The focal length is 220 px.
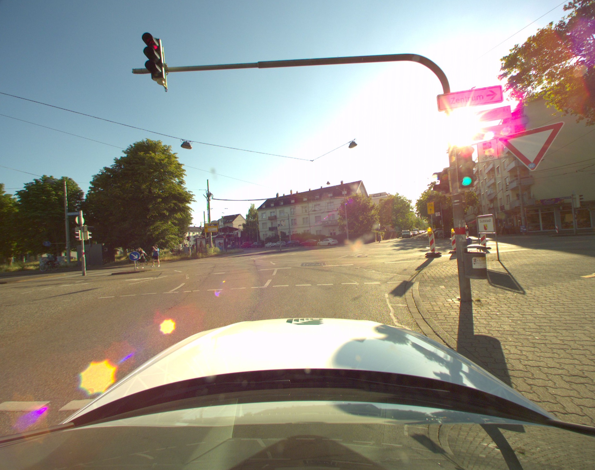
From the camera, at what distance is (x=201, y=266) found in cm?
1460

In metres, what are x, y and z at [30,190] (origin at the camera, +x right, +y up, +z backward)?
(-38.46, 6.11, -31.62)

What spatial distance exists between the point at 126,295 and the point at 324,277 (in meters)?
6.67

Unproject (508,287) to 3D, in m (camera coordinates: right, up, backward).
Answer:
(4.78, -1.22, -5.14)

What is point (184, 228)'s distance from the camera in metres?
35.4

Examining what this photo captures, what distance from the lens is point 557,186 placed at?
93.3 feet

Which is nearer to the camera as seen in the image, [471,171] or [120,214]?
[471,171]

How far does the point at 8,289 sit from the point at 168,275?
8203 mm

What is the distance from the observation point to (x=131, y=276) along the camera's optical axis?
39.7ft

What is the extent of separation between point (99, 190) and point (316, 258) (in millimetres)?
26386

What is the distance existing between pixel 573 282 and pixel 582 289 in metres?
0.59

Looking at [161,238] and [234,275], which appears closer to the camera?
[234,275]

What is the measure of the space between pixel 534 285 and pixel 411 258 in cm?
697

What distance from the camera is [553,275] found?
567cm

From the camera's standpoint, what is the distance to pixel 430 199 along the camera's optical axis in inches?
1461

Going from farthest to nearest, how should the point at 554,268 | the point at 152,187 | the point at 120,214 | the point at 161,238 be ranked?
the point at 120,214, the point at 161,238, the point at 152,187, the point at 554,268

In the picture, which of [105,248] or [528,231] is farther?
[528,231]

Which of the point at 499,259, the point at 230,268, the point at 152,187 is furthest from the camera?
the point at 152,187

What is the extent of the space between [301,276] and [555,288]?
6.57m

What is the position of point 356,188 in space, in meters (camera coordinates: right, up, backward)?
(15.92, 12.97, -64.44)

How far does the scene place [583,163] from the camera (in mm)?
27321

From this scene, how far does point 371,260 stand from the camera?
12.2m

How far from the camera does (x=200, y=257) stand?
94.9ft
